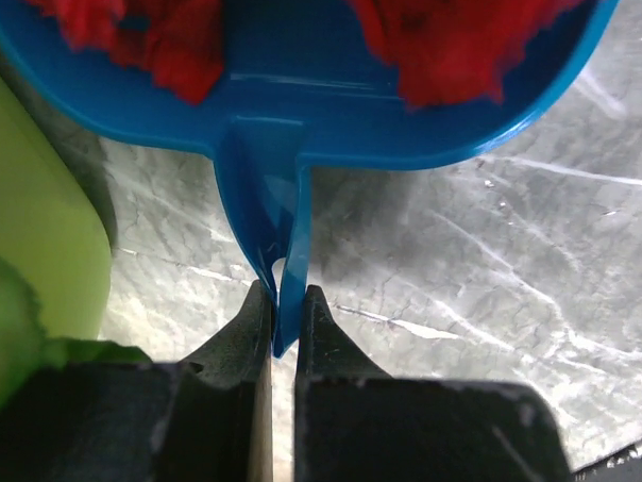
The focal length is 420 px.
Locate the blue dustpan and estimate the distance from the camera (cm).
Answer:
(282, 50), 10.0 cm

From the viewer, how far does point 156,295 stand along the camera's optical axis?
18.3 cm

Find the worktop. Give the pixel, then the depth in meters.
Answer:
[452,263], 0.138 meters

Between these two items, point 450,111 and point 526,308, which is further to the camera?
point 526,308

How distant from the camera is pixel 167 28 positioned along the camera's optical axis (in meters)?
0.092

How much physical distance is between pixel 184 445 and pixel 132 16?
0.093 metres

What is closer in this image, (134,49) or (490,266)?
(134,49)

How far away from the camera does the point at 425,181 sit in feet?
0.390

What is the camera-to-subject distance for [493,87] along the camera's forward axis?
82mm

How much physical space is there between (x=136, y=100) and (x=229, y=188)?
0.097 feet

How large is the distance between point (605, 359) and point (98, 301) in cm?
19.0

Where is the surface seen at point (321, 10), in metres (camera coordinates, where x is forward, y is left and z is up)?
(0.093, 0.000, 0.052)

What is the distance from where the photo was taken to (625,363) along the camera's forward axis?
0.515 feet

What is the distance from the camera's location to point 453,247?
13.3 centimetres

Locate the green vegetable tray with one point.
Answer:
[37, 231]

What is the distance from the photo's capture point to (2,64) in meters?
0.116

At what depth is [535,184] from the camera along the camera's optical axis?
113mm

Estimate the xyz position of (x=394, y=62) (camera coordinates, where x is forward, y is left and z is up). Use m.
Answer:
(0.090, -0.016, 0.039)

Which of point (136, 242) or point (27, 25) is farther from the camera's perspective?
point (136, 242)

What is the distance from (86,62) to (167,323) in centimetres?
13.4
